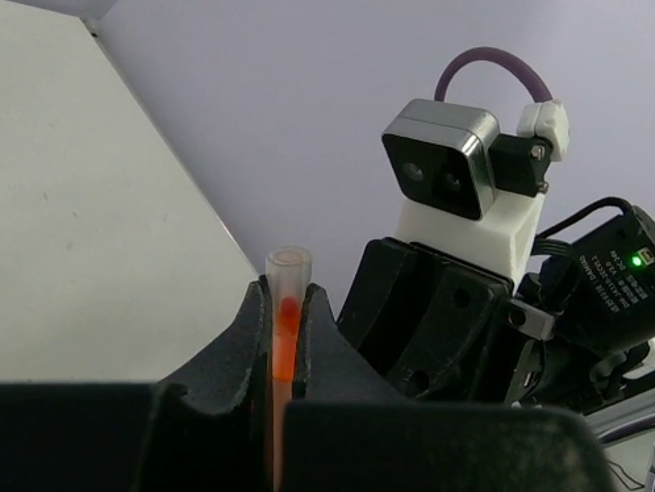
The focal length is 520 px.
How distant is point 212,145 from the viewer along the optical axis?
0.87 m

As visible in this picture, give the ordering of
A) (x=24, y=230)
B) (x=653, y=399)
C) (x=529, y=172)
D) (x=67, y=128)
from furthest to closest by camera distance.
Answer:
(x=653, y=399)
(x=67, y=128)
(x=24, y=230)
(x=529, y=172)

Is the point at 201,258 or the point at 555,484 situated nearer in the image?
the point at 555,484

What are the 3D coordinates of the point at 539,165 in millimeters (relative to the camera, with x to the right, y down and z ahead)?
(79, -30, 191)

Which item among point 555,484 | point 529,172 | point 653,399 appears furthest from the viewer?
point 653,399

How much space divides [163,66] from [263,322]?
85.5cm

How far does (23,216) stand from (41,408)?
22.30 inches

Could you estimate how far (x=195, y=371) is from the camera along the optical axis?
8.4 cm

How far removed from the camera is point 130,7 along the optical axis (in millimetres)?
847

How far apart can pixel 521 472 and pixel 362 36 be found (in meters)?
0.80

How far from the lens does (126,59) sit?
0.87 metres

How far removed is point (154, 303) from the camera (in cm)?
60.9

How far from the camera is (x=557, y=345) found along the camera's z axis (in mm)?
267

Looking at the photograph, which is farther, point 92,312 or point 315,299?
point 92,312

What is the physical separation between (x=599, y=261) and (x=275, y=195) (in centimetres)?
66.4

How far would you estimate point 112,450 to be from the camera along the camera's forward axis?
0.104 ft

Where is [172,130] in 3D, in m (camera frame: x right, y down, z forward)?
(-0.268, -0.200, 0.881)

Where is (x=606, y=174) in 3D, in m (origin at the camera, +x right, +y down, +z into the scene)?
(0.393, -0.101, 0.726)

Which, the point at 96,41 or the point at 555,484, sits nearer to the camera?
the point at 555,484

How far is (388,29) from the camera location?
752mm

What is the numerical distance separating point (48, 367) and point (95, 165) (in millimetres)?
293

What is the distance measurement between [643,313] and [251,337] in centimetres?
20.0

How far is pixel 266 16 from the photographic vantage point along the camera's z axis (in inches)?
31.22
